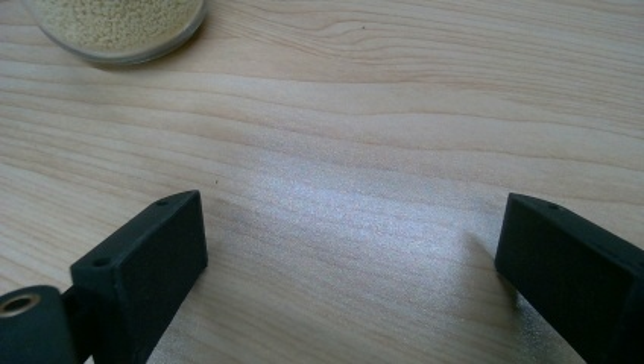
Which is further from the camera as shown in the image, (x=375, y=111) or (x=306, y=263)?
(x=375, y=111)

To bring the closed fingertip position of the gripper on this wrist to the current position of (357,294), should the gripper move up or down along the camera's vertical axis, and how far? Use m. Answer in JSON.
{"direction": "down", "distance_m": 0.024}

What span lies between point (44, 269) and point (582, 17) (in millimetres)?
215

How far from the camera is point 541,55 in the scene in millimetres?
130

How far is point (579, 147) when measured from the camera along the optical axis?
11.2 centimetres

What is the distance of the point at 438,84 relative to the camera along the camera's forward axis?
12.3 centimetres

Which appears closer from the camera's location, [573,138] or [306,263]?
[306,263]

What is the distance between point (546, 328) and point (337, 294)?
0.055m

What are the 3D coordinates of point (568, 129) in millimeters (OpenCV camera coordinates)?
(88, -18, 116)

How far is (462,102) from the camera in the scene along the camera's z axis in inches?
4.74

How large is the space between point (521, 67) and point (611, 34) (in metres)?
0.045

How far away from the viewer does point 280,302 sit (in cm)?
8.8

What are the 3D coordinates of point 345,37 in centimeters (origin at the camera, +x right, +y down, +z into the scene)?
(1.0, -5.9, 13.3)

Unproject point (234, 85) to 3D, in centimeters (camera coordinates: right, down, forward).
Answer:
(-3.2, -3.6, 12.3)

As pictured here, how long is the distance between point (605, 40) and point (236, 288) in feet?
0.557

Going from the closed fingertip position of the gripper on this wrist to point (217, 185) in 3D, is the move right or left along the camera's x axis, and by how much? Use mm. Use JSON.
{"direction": "left", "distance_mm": 42}

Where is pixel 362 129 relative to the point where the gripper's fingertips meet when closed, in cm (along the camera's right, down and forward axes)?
(0.5, -2.5, 0.2)

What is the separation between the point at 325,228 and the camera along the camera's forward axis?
98mm

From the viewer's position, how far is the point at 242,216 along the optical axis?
100mm

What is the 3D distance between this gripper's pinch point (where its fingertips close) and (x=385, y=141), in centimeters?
2.4

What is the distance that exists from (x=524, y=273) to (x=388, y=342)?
37mm

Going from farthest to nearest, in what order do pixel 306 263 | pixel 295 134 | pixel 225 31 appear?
1. pixel 225 31
2. pixel 295 134
3. pixel 306 263

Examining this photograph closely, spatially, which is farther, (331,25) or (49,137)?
(331,25)

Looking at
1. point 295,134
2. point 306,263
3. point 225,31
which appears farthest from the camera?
point 225,31

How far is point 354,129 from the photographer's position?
0.115 m

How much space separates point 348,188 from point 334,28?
2.87 inches

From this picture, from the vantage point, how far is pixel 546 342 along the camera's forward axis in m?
0.084
